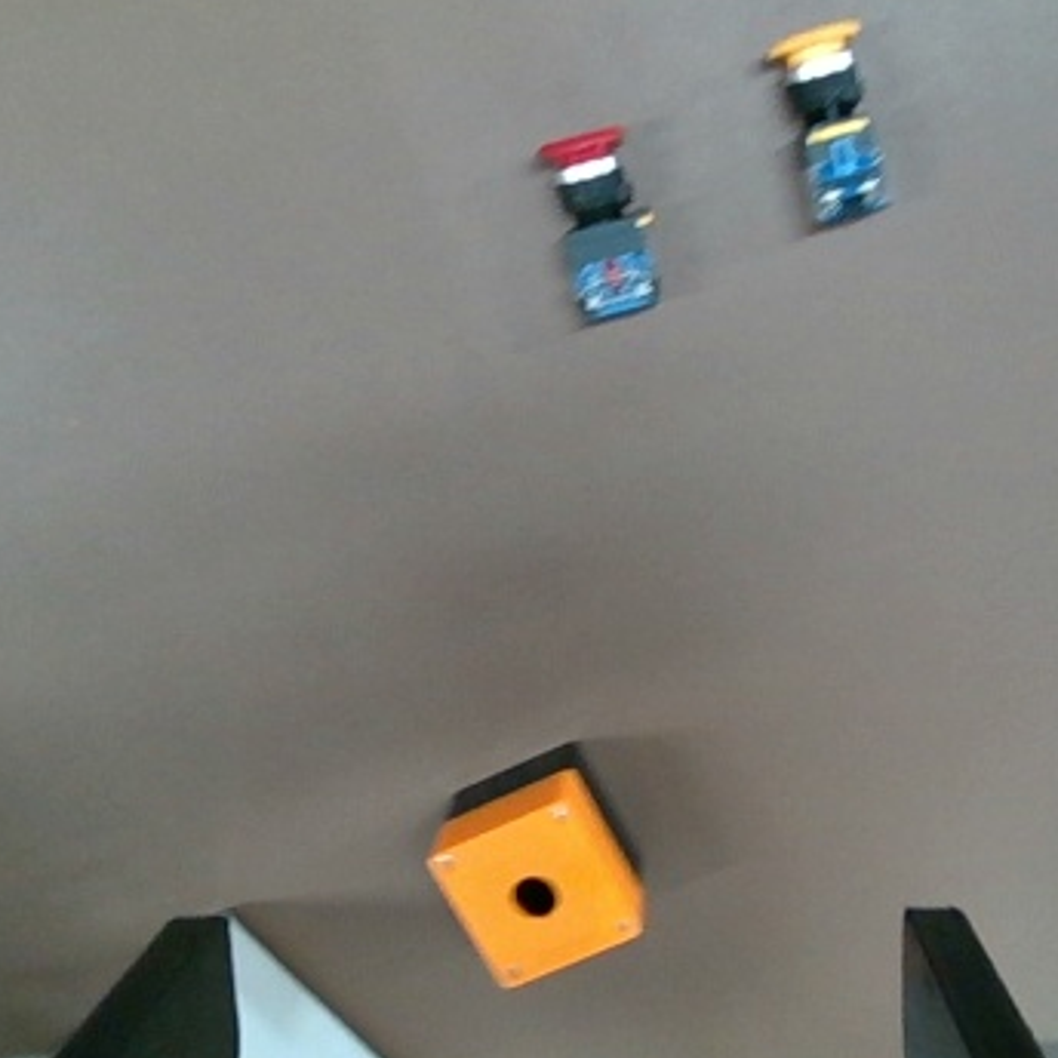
> how far is the red-capped button at [598, 226] from the orange box at [536, 868] in real life
Report lengths in inches.
11.3
> Grasp planning: width of the orange box? Report lengths in inches.
3.3
> So how far away from us is the orange box in this picture? Report lengths in inches.
21.3
